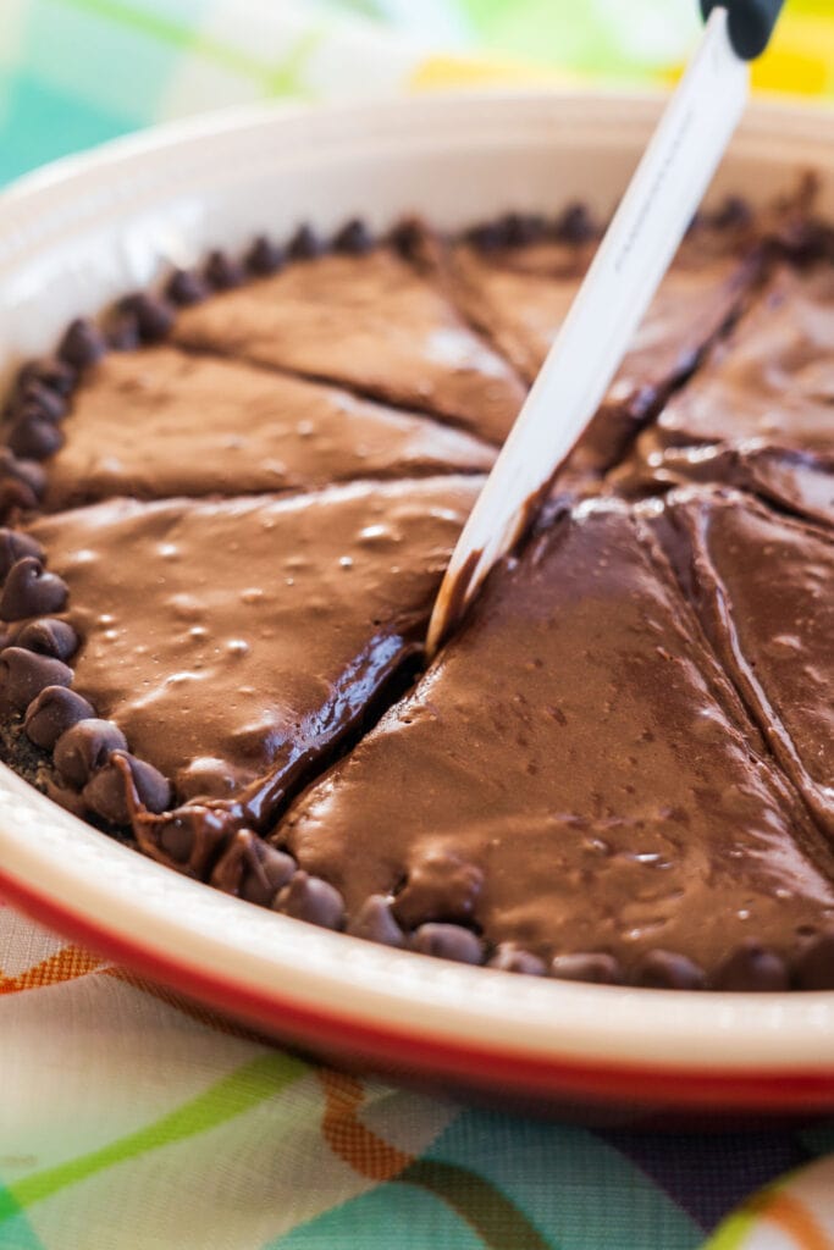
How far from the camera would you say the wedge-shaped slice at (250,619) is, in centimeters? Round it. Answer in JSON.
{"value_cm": 44}
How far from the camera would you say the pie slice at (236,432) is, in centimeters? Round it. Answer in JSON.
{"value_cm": 51}
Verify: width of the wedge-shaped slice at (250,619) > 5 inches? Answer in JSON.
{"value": false}
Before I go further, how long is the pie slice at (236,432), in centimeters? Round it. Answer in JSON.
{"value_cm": 10}
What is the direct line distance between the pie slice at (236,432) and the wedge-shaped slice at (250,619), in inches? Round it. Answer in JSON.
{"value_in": 3}
